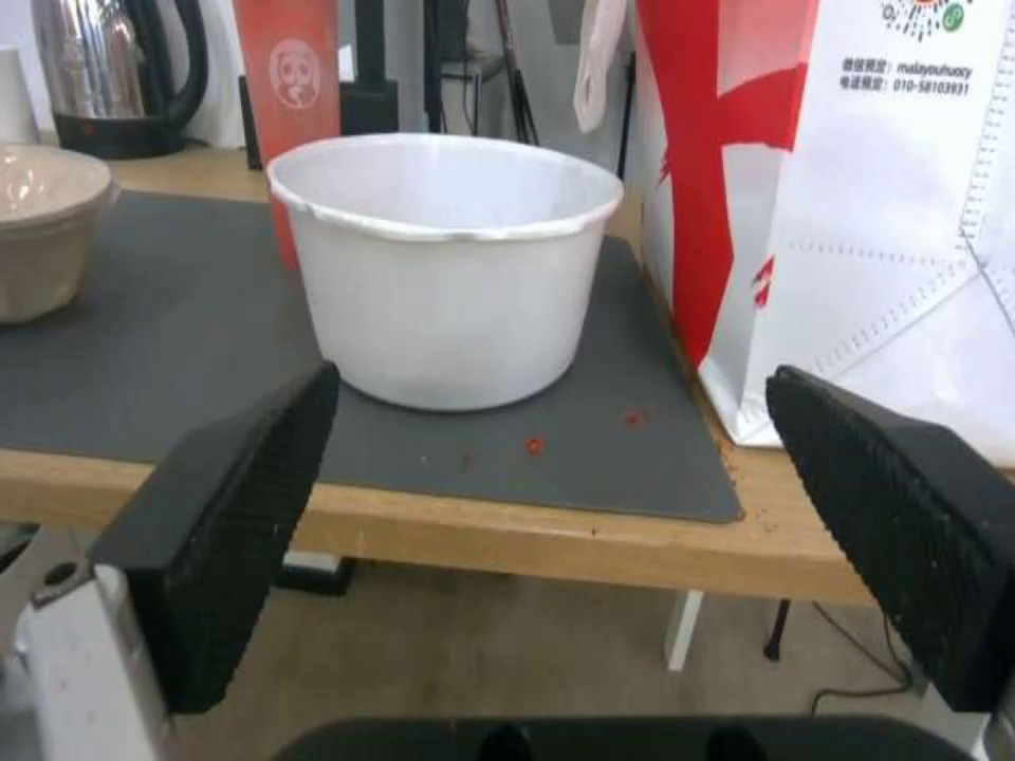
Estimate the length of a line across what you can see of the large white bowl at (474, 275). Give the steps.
Real span ≈ 17.5 cm
Endpoints: (299, 260), (591, 285)
Span in pixels = sqrt((591 - 299)^2 + (285 - 260)^2) = 293 px
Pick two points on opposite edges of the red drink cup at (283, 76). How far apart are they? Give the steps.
Real span ≈ 7.0 cm
Endpoints: (247, 83), (337, 67)
Span in pixels = sqrt((337 - 247)^2 + (83 - 67)^2) = 91 px
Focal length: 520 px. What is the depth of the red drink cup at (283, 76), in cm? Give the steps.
Distance from the camera = focal length * real span / span in pixels = 520 * 7.0 / 91 = 40.0 cm
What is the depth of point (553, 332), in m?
0.313
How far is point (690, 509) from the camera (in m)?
0.260
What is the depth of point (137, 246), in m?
0.470
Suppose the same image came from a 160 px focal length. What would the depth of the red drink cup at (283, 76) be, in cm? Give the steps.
Distance from the camera = focal length * real span / span in pixels = 160 * 7.0 / 91 = 12.3 cm
